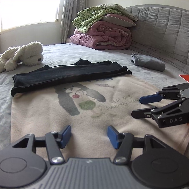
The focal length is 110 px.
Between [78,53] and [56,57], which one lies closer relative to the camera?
[56,57]

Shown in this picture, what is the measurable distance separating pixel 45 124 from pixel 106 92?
160 mm

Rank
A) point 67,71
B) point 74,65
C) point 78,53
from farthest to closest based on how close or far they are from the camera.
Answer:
point 78,53, point 74,65, point 67,71

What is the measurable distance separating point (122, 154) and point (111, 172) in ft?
0.068

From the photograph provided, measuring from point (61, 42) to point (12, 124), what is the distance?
2.401 meters

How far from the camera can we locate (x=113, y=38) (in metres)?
1.020

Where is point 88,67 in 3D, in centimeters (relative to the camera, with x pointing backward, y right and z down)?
(-40.1, -2.2, -10.2)

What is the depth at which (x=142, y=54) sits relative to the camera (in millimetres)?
982

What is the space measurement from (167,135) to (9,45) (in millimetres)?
2743

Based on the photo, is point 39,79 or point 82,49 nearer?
point 39,79

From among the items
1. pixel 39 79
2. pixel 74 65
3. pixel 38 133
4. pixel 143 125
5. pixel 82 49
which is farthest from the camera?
pixel 82 49

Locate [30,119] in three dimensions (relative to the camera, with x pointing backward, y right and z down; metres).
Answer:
(-0.160, -0.111, 0.042)

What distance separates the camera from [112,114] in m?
0.193

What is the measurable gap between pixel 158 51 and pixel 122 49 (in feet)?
1.349

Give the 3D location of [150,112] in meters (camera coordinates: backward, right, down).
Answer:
(-0.173, 0.101, 0.030)

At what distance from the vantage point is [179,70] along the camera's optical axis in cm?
65.5

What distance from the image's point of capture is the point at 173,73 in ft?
1.844

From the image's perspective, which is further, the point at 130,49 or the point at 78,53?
the point at 130,49

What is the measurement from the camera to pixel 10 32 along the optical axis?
153.1 cm

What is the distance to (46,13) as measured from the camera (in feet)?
6.047

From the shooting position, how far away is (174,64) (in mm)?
713

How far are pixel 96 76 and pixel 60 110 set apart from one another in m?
0.179

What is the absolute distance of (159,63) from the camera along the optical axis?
0.532 m
